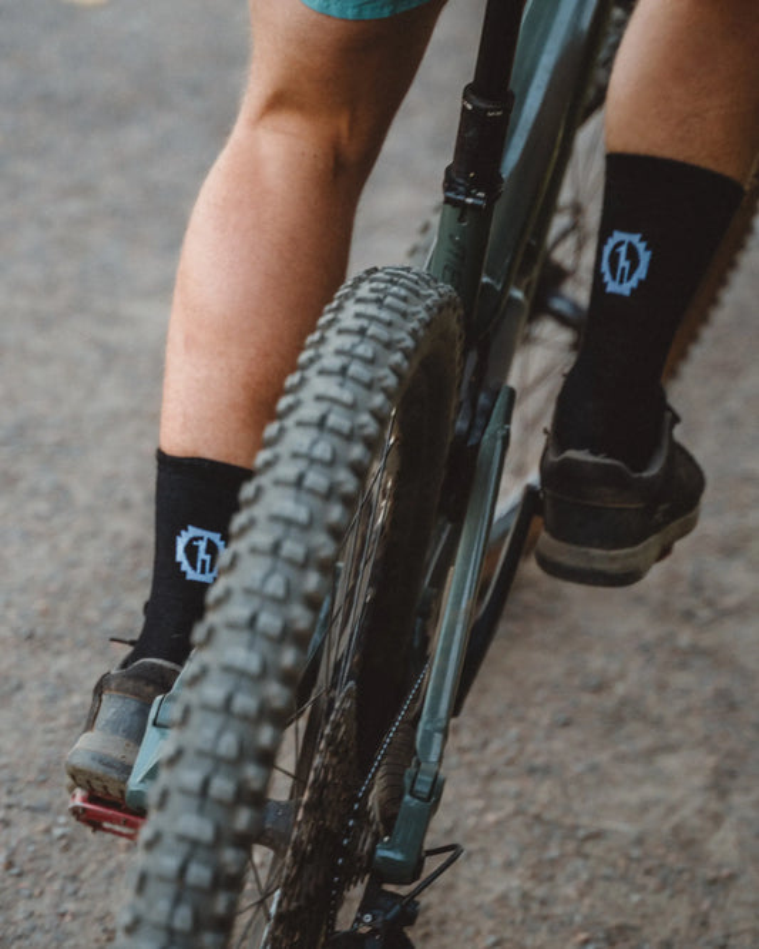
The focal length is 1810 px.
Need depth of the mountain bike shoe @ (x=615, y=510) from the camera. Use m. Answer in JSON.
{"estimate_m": 1.13}

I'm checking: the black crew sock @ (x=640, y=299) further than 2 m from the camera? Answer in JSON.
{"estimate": false}

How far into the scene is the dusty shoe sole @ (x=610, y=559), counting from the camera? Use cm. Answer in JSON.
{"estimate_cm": 115}

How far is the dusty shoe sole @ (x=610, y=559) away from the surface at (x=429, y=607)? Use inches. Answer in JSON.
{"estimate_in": 6}

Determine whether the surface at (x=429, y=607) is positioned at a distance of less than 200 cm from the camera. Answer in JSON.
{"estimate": true}

